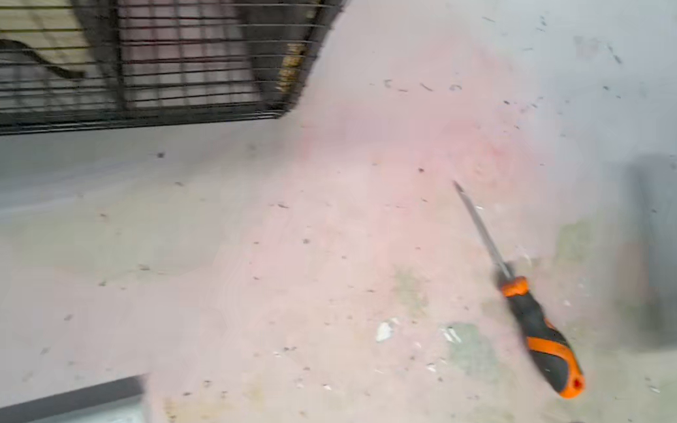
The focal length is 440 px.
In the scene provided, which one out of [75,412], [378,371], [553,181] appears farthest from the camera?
[553,181]

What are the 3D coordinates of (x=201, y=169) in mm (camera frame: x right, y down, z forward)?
(-83, -24, 267)

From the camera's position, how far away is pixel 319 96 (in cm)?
29.5

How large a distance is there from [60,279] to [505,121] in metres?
0.31

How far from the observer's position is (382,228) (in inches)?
11.59

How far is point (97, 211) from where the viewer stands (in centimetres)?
24.9

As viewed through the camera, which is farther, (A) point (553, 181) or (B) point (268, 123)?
(A) point (553, 181)

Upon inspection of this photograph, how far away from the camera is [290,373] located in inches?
10.44

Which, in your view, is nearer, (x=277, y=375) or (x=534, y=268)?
(x=277, y=375)

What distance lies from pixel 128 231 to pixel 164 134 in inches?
2.21

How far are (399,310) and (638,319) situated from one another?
207 mm

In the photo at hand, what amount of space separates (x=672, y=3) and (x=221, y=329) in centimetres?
49.5

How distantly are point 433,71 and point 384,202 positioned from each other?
0.10 meters

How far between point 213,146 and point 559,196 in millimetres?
262

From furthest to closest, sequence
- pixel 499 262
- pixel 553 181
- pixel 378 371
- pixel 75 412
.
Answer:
pixel 553 181 → pixel 499 262 → pixel 378 371 → pixel 75 412

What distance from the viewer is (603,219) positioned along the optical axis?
349mm

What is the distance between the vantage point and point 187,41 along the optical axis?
0.27m

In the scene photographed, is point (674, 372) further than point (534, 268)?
Yes

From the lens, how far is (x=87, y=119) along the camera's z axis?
0.25 meters

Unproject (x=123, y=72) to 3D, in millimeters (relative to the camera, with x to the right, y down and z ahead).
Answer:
(-126, -76, 257)

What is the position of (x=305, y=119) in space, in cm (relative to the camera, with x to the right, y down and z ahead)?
(-2.2, -5.6, 28.9)

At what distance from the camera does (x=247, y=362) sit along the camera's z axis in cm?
26.0

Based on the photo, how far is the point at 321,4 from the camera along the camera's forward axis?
173 mm
